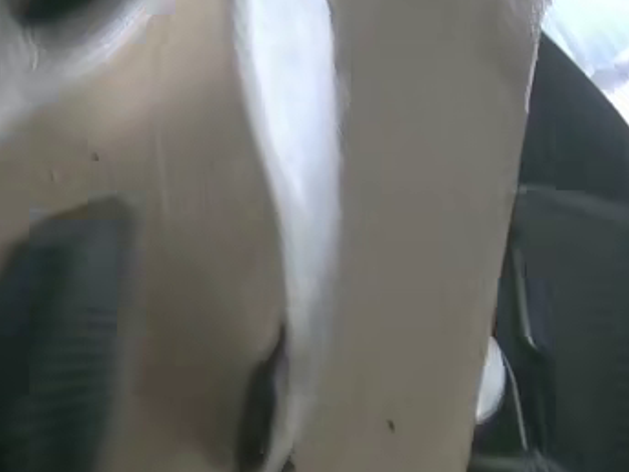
Has the spot at <176, 112> got more than 5.6 cm of space between it and the camera? Return a boolean.
Answer: True
How much more remote from the camera is the spot at <61, 150> than the spot at <24, 249>?
Answer: In this image, the spot at <61, 150> is behind the spot at <24, 249> by roughly 2.8 cm.
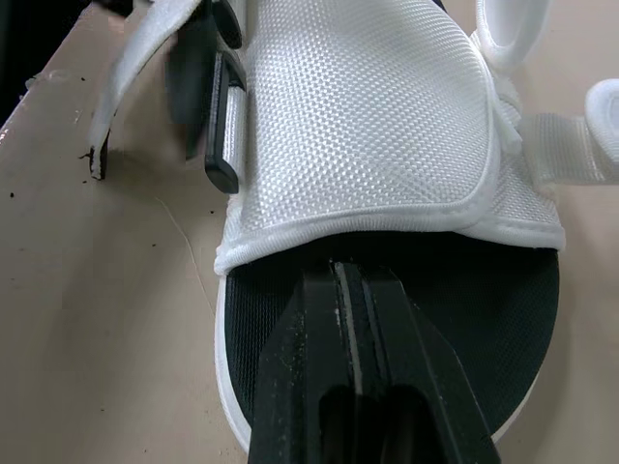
Has the spot at <591, 332> got more than 20 cm of space between it and the camera? Return a boolean.
Answer: False
